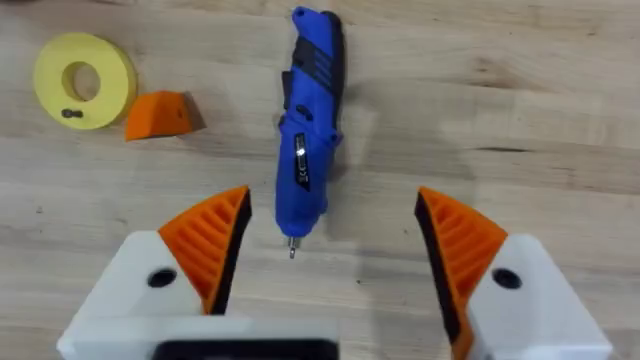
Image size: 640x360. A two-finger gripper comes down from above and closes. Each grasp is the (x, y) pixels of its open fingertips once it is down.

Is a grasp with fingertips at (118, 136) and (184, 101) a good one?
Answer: Yes

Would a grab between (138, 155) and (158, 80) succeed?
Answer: Yes

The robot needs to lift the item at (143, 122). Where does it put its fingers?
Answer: [[149, 87], [160, 149]]

